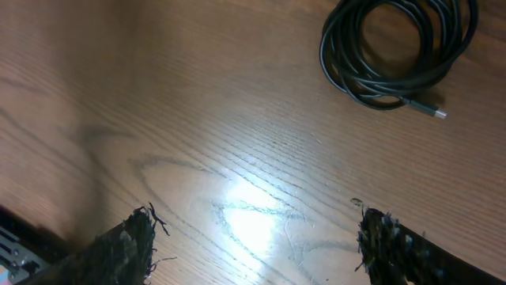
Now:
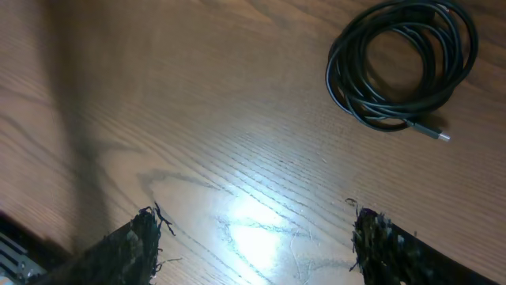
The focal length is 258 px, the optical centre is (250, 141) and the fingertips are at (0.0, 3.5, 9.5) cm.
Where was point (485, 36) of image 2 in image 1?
[485, 7]
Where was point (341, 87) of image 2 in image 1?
[336, 64]
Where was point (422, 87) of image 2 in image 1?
[419, 63]
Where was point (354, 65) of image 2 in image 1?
[349, 41]
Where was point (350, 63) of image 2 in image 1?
[345, 39]
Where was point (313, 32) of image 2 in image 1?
[306, 6]
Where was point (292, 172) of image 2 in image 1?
[285, 154]
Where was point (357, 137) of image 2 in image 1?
[352, 116]
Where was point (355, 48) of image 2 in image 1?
[350, 23]
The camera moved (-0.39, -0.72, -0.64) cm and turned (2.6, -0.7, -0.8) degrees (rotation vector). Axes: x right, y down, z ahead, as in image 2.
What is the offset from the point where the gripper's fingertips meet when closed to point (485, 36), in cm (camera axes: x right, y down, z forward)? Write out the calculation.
Same point in image 1: (485, 7)
Lens distortion: small
With the camera's turn undone = (485, 7) rotated by (-2.6, 0.7, 0.8) degrees = (487, 23)
Disparity in y = 23 - 36 = -13 px
Pixels from centre = 23 - 141 = -118 px
Depth = (focal length · move down - pixels from centre · move ahead) / disparity = (258 · (-0.72) - (-118) · (-0.64)) / (-13) = (-185.76 - 75.52) / (-13) = -261.28 / (-13) = 20.1 cm
Right of the camera ≈ 18.6 cm
Down from the camera ≈ -8.3 cm
From the fingertips = (right, down, depth) - fingertips = (18.6, -8.3, 20.1) - (0.0, 3.5, 9.5) = (18.6, -11.8, 10.6) cm
Would closing now pinch that exact spot? no
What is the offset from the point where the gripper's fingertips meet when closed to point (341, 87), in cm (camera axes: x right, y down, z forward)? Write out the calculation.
Same point in image 1: (336, 64)
Lens distortion: small
With the camera's turn undone = (336, 64) rotated by (-2.6, 0.7, 0.8) degrees = (339, 78)
Disparity in y = 78 - 87 = -9 px, too small to triangulate
Estimated depth ≈ 22.5 cm
Right of the camera = (x - centre x) · depth / focal length = (341 - 250) · 22.5 / 258 = 7.9 cm
Down from the camera = (y - centre y) · depth / focal length = (87 - 141) · 22.5 / 258 = -4.7 cm
From the fingertips = (right, down, depth) - fingertips = (7.9, -4.7, 22.5) - (0.0, 3.5, 9.5) = (7.9, -8.2, 13.0) cm
Would closing now pinch that exact spot? no
